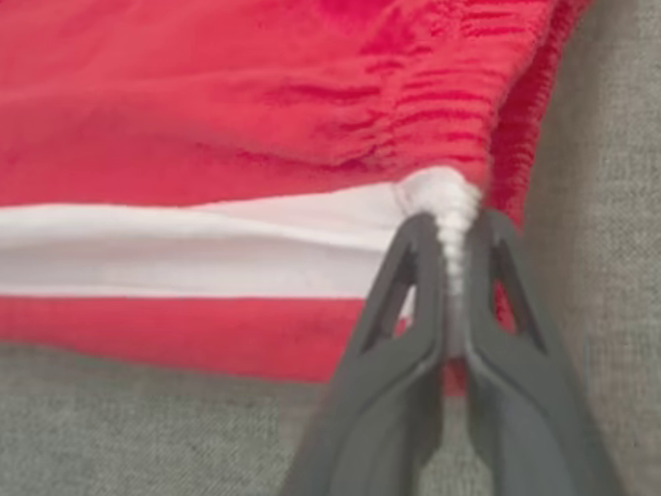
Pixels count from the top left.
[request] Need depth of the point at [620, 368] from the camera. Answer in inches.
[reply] I'd estimate 4.7in.
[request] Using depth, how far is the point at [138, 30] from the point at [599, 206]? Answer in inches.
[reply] About 5.3in apart.
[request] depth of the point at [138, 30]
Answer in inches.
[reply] The depth is 8.4in.
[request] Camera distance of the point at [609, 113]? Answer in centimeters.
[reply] Roughly 14.4cm from the viewpoint.
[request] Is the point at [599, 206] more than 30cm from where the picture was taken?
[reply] no
